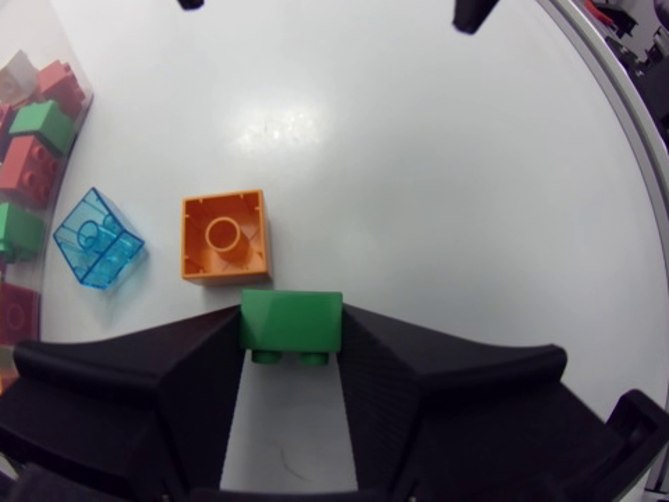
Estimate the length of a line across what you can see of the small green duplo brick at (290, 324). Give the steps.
True span ≈ 1.9 cm
Edges: (290, 351), (291, 291)
Span in pixels = √((291 − 290)² + (351 − 291)²) = 60 px
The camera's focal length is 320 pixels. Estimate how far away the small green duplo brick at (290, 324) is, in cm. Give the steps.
Depth = focal length × true span ÷ span in pixels = 320 × 1.9 ÷ 60 = 10.1 cm
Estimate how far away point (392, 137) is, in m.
0.149
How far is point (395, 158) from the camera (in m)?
0.145
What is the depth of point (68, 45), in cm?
13.2
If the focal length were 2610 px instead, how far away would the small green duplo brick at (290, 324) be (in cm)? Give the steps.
Depth = focal length × true span ÷ span in pixels = 2610 × 1.9 ÷ 60 = 82.7 cm
